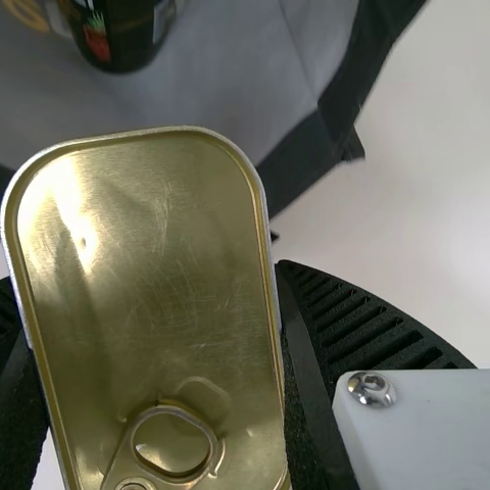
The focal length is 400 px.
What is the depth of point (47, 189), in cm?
8.3
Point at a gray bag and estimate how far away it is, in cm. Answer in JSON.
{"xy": [232, 87], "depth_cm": 28.4}
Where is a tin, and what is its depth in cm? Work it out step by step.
Pixel: (150, 297)
Opposite edges: (26, 332), (276, 302)
Size in pixels = √((276 − 26)² + (332 − 302)²) = 252 px
True size ≈ 5.4 cm
Distance = focal length × true size / size in pixels = 400 × 5.4 / 252 = 8.6 cm
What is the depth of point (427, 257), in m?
0.29
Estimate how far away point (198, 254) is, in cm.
8.7
